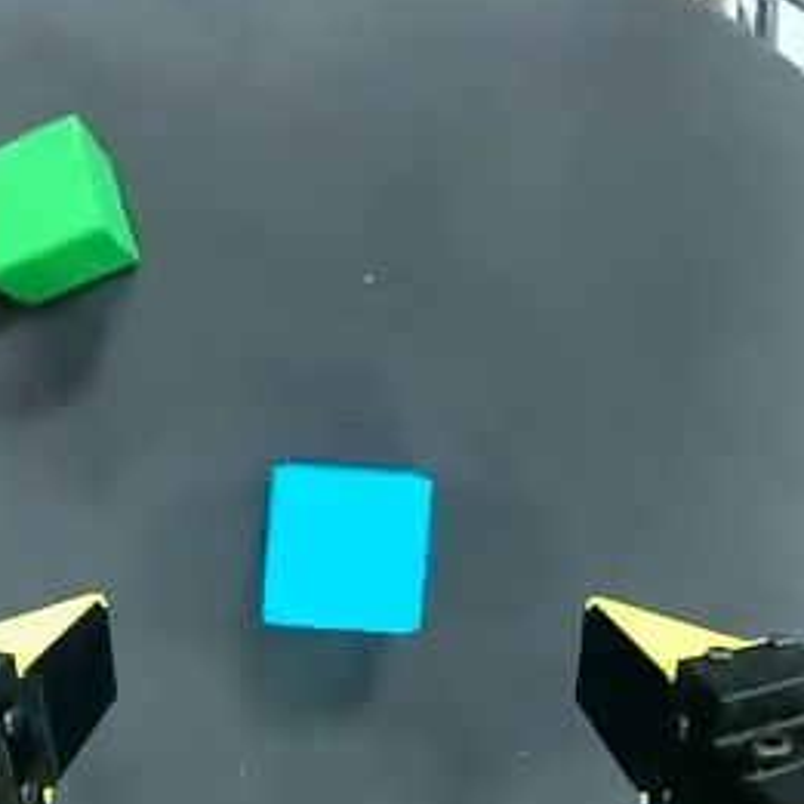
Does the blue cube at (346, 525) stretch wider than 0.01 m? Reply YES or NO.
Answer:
YES.
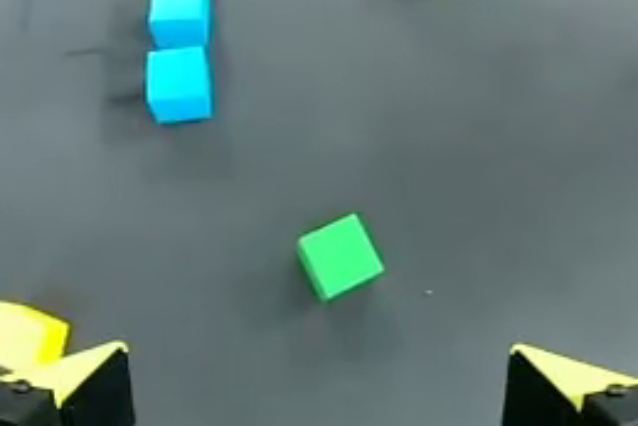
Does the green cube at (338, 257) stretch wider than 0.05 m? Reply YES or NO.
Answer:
NO.
